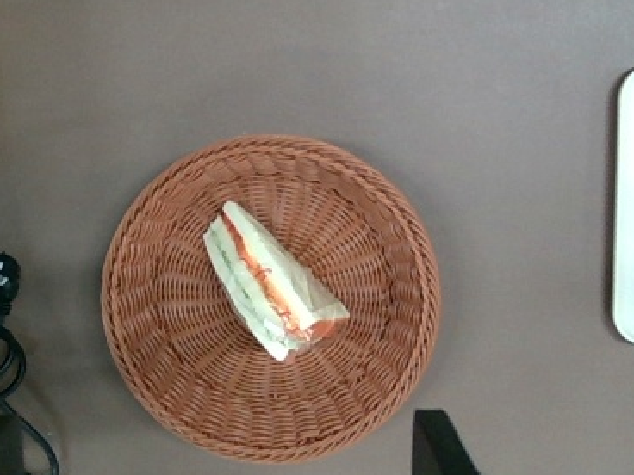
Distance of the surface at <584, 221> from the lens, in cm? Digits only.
63.2
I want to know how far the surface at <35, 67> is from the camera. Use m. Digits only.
0.596
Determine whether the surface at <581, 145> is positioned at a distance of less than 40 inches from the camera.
yep
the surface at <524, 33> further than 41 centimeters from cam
yep
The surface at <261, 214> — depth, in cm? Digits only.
61.0
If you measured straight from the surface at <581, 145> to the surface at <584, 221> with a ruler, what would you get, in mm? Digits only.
72
